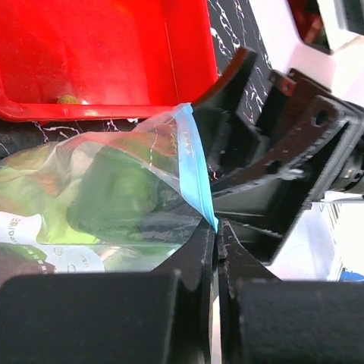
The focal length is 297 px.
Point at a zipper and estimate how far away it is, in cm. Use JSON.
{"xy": [195, 167], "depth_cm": 13.8}
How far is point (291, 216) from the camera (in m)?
0.166
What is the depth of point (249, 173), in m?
0.156
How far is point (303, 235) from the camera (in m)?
0.814
